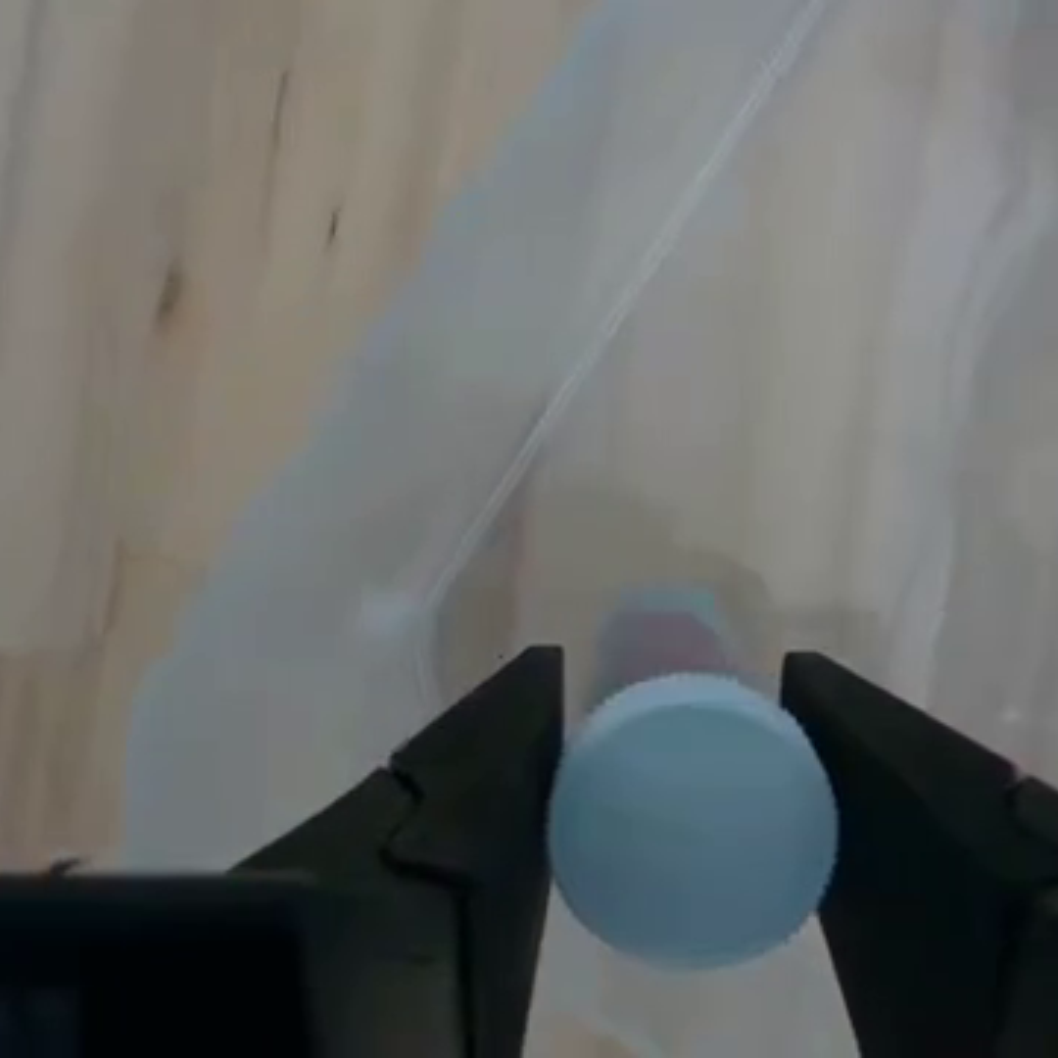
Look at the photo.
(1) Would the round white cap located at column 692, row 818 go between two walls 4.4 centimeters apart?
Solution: Yes
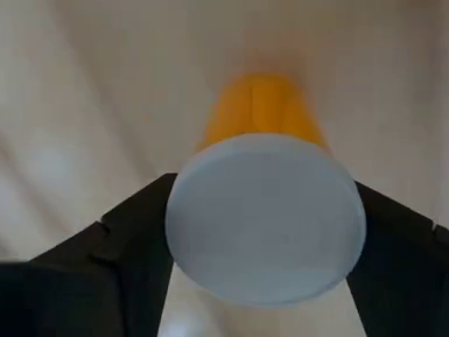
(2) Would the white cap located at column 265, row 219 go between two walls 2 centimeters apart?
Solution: No
